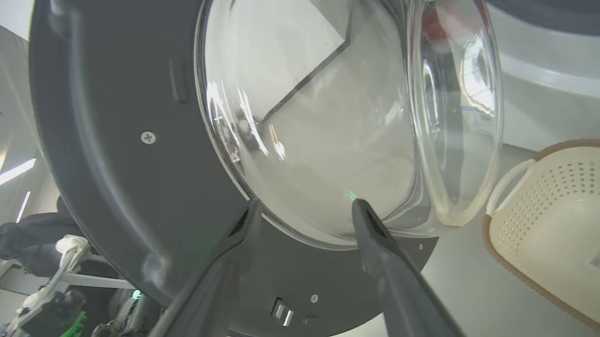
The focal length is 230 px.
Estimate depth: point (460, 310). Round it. 48 cm.
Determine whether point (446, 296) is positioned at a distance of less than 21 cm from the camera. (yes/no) No.
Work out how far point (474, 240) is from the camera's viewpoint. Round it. 53 cm.
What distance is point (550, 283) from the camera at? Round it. 30 cm.
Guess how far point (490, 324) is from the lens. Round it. 43 cm.
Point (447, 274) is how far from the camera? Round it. 54 cm.
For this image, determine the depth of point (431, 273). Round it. 56 cm.
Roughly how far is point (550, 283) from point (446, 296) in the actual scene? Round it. 24 cm.
